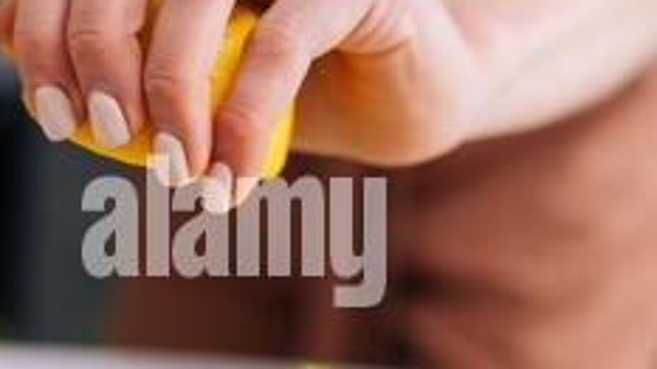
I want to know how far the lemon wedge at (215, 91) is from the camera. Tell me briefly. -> Somewhere near 0.829 m.
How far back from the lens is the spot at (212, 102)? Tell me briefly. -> Close to 0.828 m.
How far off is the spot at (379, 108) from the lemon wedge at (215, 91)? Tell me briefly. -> Straight line: 0.145 m.
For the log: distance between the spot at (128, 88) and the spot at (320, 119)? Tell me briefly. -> Just about 0.153 m.
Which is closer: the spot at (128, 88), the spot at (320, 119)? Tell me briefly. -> The spot at (128, 88), by the look of it.
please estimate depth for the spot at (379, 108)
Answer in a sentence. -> The spot at (379, 108) sits about 0.966 m away.
